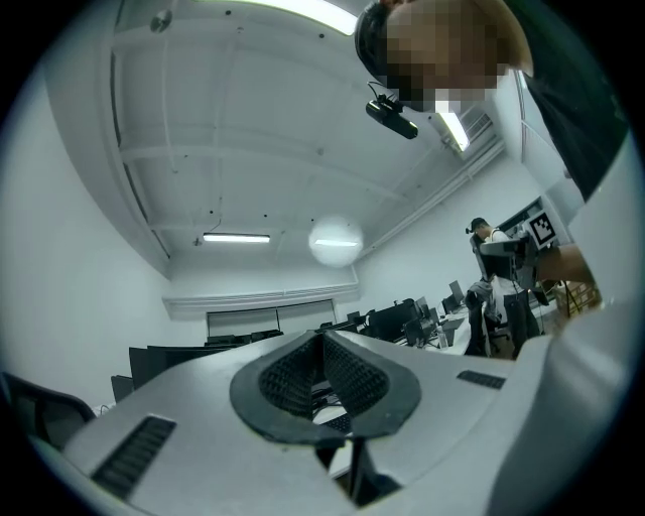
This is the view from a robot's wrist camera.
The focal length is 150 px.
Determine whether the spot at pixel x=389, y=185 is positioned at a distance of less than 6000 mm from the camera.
Yes
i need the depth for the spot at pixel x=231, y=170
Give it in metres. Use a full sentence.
The spot at pixel x=231, y=170 is at a depth of 2.025 m.
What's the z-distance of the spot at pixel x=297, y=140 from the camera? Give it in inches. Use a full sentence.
In camera coordinates, the spot at pixel x=297, y=140 has a depth of 75.1 in.
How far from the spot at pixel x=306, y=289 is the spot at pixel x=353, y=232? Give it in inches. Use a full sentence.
The vector from the spot at pixel x=353, y=232 to the spot at pixel x=306, y=289 has a length of 87.8 in.
